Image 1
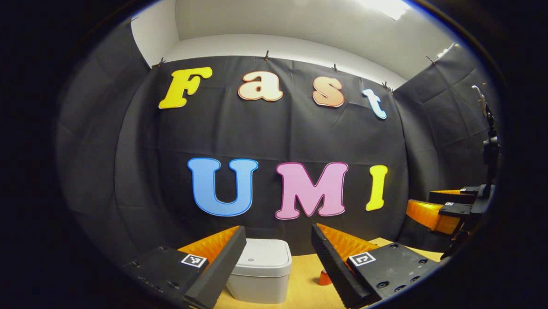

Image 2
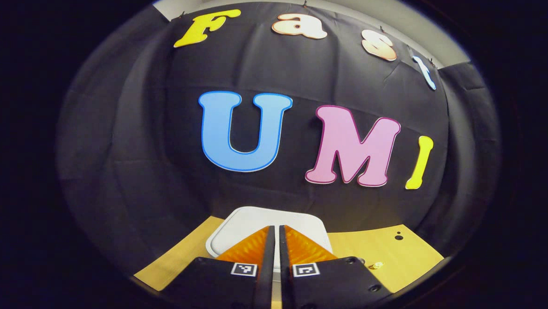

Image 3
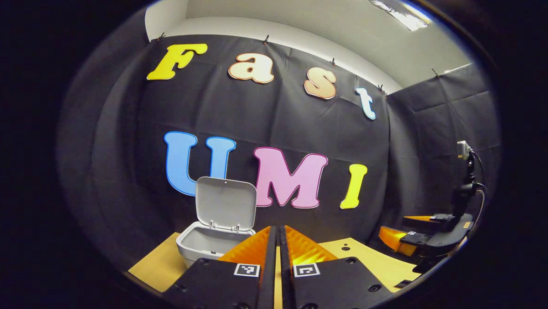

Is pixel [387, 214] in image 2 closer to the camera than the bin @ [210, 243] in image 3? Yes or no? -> no
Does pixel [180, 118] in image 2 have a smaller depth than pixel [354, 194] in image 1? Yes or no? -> yes
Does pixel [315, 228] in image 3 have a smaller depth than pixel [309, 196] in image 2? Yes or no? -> no
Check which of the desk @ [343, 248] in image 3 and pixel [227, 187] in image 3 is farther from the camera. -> desk @ [343, 248] in image 3
